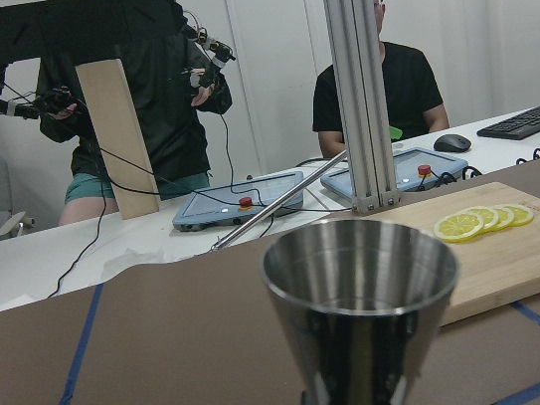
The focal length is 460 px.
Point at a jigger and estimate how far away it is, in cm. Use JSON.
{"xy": [359, 345], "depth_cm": 15.4}
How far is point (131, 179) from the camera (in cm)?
117.2
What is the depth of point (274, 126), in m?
2.601
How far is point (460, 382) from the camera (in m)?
0.345
